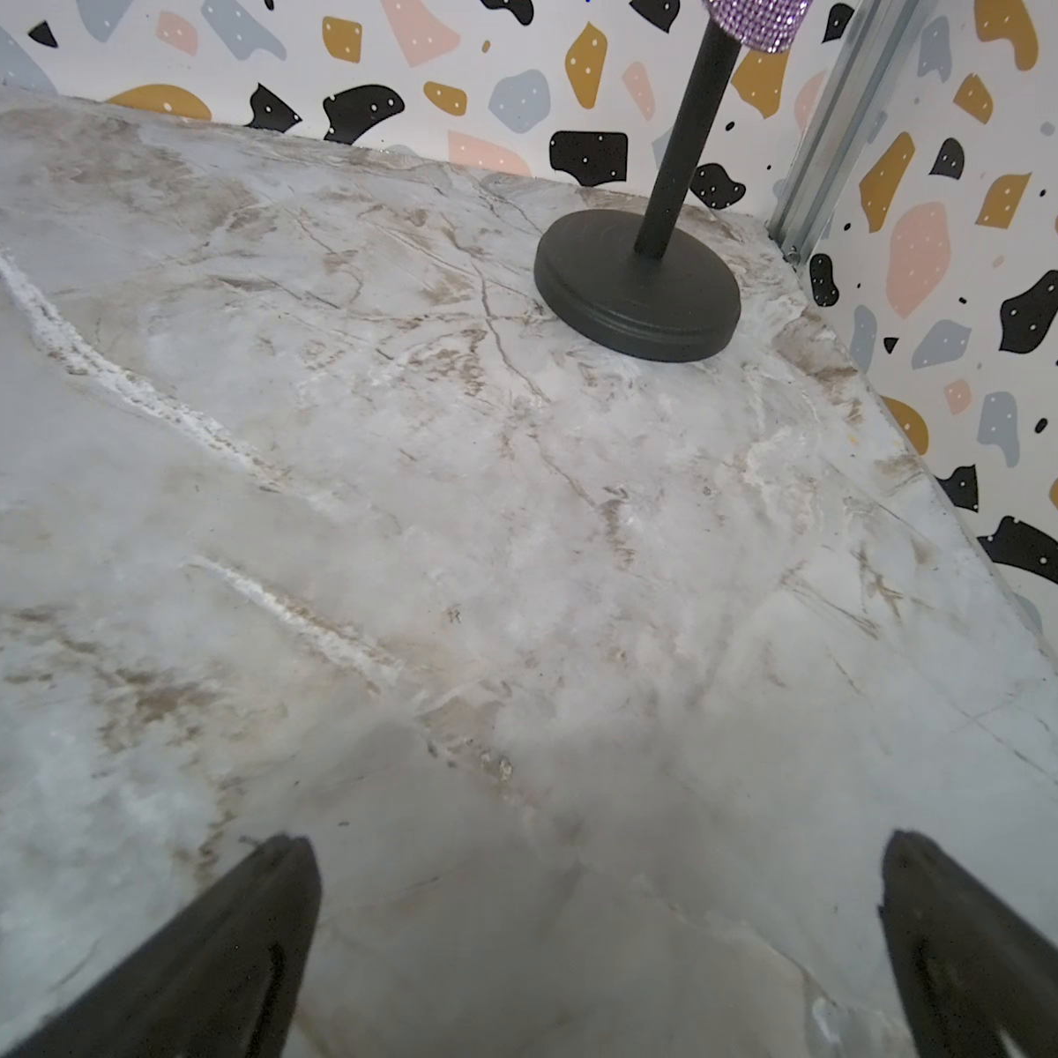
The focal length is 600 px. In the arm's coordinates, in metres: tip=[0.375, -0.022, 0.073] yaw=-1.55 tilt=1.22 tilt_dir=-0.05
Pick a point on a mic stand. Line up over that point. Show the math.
Mic stand: at (641, 286)
Where the gripper would land: (547, 943)
Gap right in the image: about 0.024 m
Gap up in the image: about 0.257 m
Image right, in the arm's axes = (cos(yaw), sin(yaw)) = (cos(-1.55), sin(-1.55)) = (0.021, -1.000)
Image up, in the arm's axes = (-sin(yaw), cos(yaw)) = (1.000, 0.021)
Move = gap right * image right + gap up * image up = 0.024 * (0.021, -1.000) + 0.257 * (1.000, 0.021) = (0.258, -0.019) m
New position = tip + move = (0.375, -0.022) + (0.258, -0.019) = (0.633, -0.041) m
Length of the move = sqrt(0.258^2 + (-0.019)^2) = 0.259 m
Already lined up (within 0.02 m)? 0.259 >= 0.02, so no
